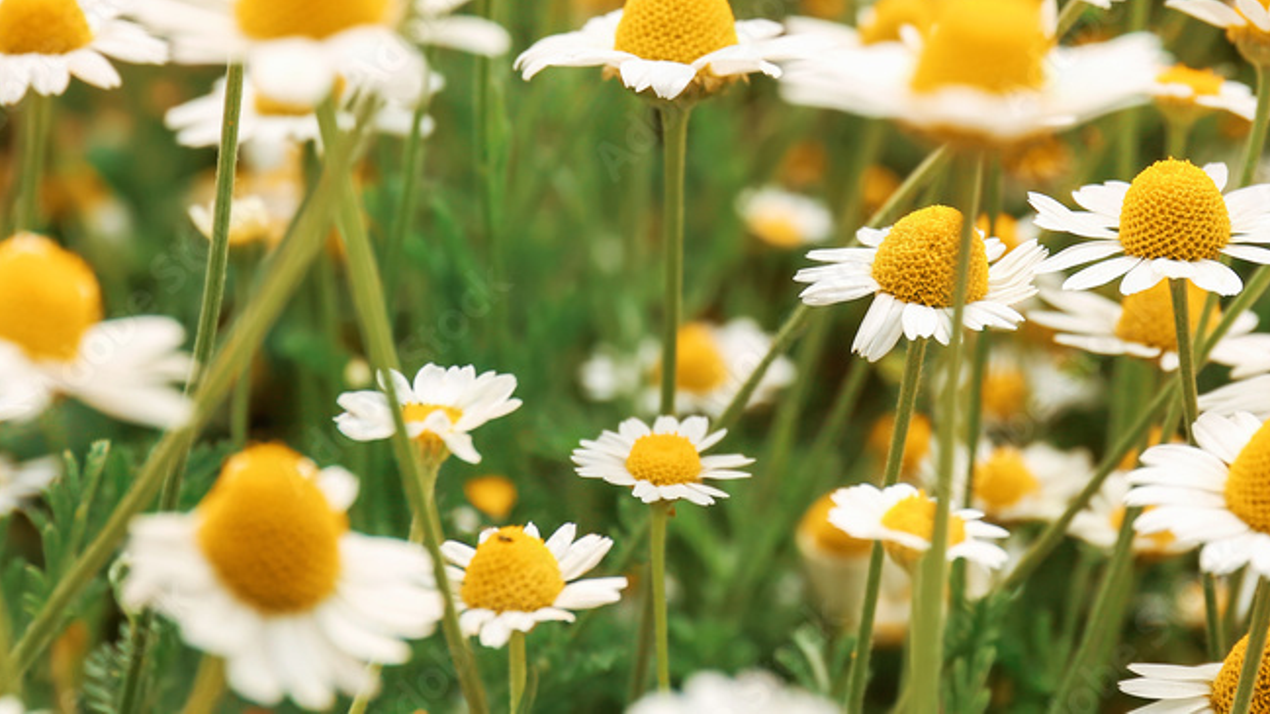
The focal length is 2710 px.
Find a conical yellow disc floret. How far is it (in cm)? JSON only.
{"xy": [272, 531], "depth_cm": 16.5}
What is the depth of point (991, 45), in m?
0.164
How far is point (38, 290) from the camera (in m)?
0.173
